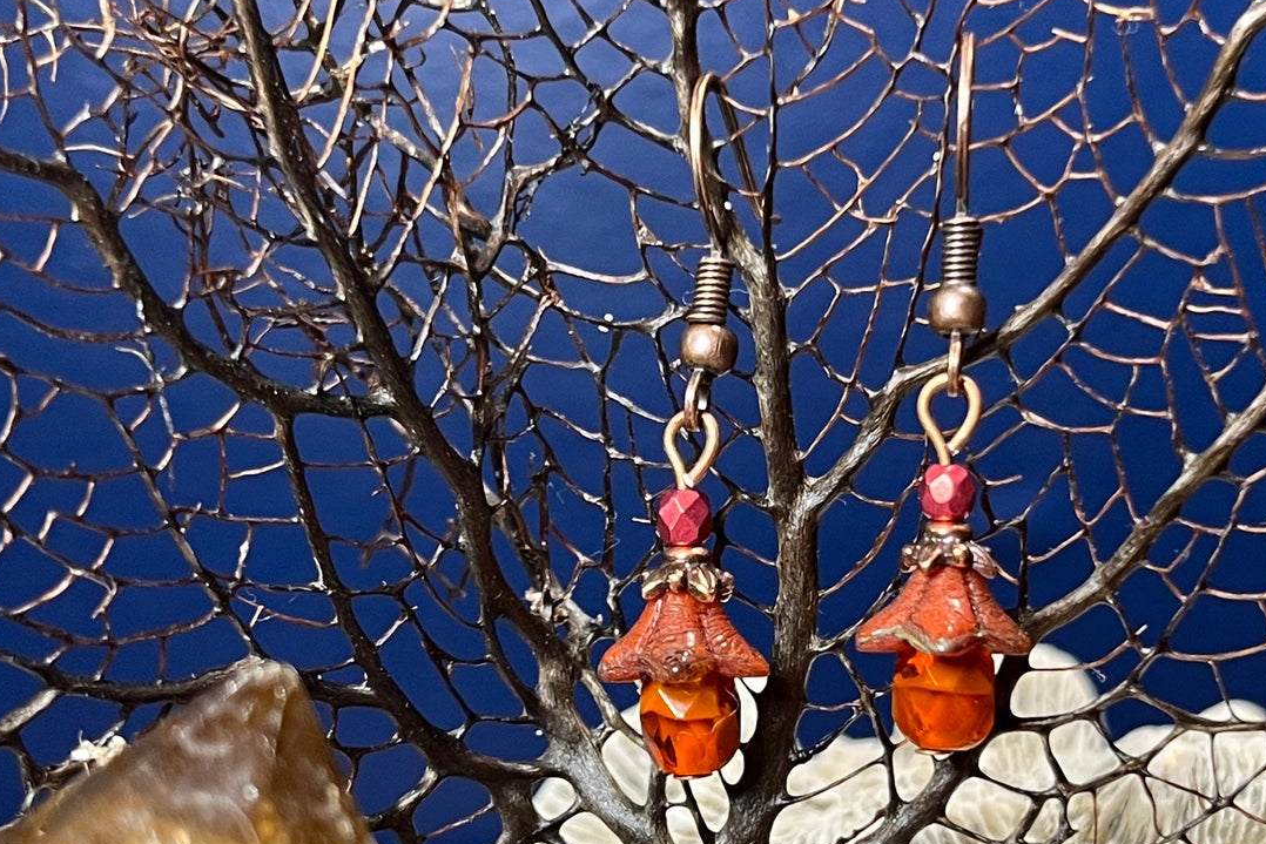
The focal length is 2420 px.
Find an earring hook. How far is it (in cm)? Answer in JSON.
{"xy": [962, 120], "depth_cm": 12.1}
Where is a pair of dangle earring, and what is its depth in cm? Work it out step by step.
Location: (937, 559)
Edges: (713, 769), (964, 36)
Apparent size = √((964 - 713)² + (769 - 36)²) = 775 px
Actual size ≈ 3.8 cm
Distance = focal length · actual size / apparent size = 2420 · 3.8 / 775 = 11.9 cm
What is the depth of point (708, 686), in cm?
11.8
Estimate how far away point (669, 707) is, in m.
0.12
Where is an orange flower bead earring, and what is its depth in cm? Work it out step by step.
Location: (944, 552)
Edges: (937, 749), (964, 36)
Apparent size = √((964 - 937)² + (749 - 36)²) = 714 px
Actual size ≈ 3.5 cm
Distance = focal length · actual size / apparent size = 2420 · 3.5 / 714 = 11.9 cm
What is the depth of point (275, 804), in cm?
10.2
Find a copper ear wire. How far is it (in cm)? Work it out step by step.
Location: (957, 231)
Edges: (922, 422), (967, 32)
Apparent size = √((967 - 922)² + (422 - 32)²) = 393 px
Actual size ≈ 1.9 cm
Distance = focal length · actual size / apparent size = 2420 · 1.9 / 393 = 11.7 cm
